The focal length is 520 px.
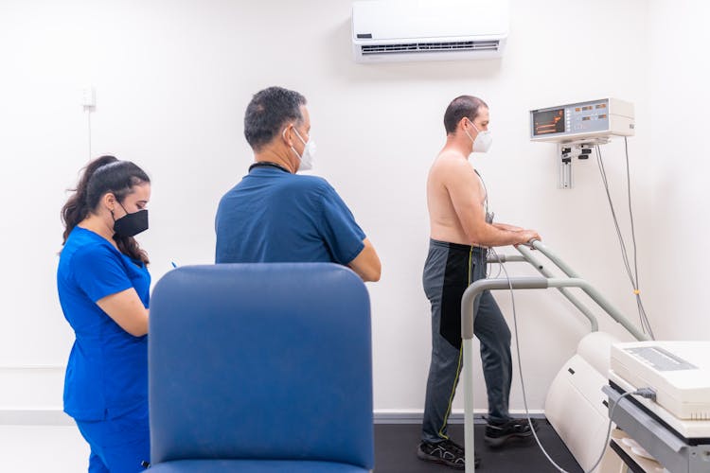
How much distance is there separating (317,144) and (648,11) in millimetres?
1903

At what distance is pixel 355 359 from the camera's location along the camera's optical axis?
1.01 metres

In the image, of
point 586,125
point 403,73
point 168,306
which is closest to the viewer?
point 168,306

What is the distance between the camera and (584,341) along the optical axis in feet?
8.18

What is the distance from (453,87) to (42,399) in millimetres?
2967

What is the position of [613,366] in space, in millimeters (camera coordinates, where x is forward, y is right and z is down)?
(1393, 695, 350)

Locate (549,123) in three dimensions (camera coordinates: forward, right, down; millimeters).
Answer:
(2559, 960, -558)

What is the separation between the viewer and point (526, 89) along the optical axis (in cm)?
285

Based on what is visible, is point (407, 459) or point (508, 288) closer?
point (508, 288)

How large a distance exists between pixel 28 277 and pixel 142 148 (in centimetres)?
101

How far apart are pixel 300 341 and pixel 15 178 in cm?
280

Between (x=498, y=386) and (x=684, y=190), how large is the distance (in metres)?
1.28

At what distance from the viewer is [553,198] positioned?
2.86 meters

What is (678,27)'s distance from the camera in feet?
7.99

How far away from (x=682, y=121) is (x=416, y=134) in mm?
1280

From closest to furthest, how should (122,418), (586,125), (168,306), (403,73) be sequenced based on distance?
(168,306) < (122,418) < (586,125) < (403,73)

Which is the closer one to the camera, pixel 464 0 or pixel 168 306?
pixel 168 306

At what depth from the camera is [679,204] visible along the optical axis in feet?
8.16

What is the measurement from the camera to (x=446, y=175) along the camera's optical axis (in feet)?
7.55

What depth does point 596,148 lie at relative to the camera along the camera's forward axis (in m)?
2.83

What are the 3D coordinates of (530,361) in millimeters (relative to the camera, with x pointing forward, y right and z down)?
(2914, 987, 705)

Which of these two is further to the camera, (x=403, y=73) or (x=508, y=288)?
(x=403, y=73)

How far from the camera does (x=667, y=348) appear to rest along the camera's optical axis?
4.48 ft
